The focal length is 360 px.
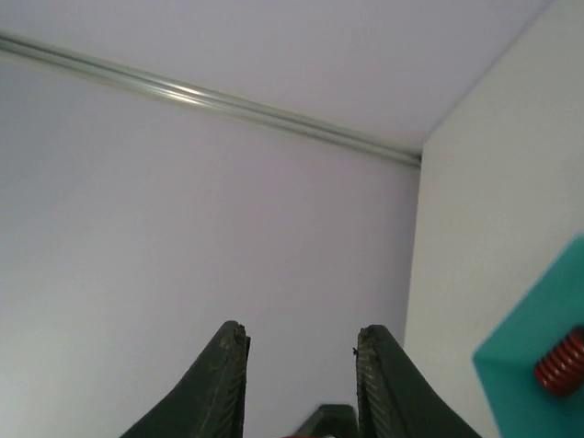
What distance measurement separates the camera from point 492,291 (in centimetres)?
41.7

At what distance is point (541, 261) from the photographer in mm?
355

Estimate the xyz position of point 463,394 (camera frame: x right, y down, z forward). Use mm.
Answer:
(202, 207, 419)

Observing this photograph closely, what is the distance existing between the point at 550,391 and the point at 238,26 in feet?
1.976

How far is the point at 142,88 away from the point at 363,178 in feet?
1.550

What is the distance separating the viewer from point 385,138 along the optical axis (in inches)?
30.08

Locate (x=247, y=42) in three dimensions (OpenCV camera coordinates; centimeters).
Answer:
(-7.3, -29.2, 59.6)

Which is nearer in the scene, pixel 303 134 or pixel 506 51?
pixel 506 51

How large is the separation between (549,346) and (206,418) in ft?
1.130

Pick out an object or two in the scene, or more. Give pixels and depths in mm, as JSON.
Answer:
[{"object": "smaller red spring", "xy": [561, 359], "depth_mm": 276}]

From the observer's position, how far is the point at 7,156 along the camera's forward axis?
2.028 ft

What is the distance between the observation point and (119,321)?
22.36 inches

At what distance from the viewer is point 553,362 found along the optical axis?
281 millimetres

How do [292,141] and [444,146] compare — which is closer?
[444,146]

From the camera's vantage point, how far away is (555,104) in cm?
39.3

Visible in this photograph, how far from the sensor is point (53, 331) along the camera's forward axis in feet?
1.799

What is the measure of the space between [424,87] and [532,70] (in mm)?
188

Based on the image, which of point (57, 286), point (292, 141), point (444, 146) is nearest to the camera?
point (57, 286)
